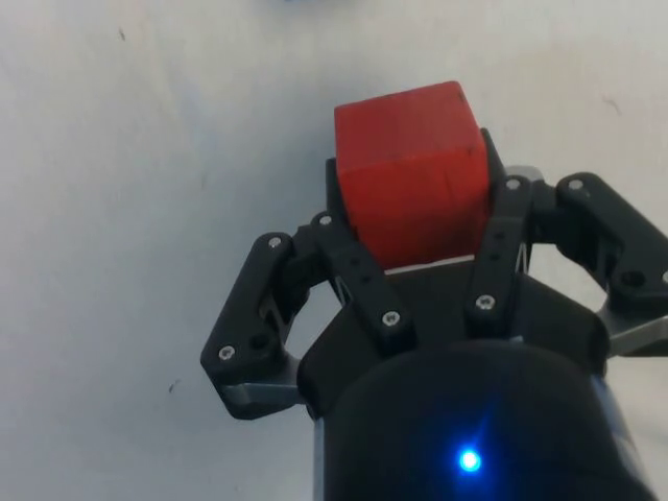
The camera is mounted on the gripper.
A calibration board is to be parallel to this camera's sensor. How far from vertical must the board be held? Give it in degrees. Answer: 56
